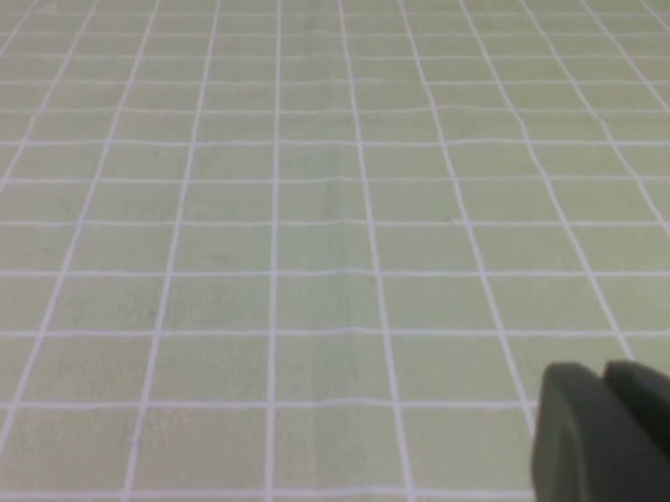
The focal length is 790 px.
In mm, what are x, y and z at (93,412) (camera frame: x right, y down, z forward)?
(-96, 64, 311)

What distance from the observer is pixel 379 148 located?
0.494 metres

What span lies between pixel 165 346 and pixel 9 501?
9.2cm

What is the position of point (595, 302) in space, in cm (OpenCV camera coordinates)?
(12.2, 2.4, 38.0)

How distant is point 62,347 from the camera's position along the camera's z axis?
33.9cm

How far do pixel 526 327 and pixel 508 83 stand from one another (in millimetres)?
265

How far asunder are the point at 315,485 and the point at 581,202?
9.67 inches

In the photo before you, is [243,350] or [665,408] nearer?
[665,408]

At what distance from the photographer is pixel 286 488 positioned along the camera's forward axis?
285 millimetres

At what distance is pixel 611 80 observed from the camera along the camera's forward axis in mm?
586

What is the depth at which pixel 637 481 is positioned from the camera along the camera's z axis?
87 mm

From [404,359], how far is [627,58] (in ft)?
1.263

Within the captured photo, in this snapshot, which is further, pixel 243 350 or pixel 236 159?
pixel 236 159

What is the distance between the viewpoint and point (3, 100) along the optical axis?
529mm

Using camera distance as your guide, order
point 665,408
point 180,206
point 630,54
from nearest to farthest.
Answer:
point 665,408, point 180,206, point 630,54

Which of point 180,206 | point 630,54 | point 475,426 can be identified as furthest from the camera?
point 630,54

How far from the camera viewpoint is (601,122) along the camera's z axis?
0.532 meters

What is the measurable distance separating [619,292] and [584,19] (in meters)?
0.375

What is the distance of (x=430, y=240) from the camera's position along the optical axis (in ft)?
1.364

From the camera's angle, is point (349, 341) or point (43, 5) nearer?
point (349, 341)

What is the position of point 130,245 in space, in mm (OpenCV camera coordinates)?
(-104, -3, 402)

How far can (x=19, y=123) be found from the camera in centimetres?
50.3

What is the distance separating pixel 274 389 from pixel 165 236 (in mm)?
124
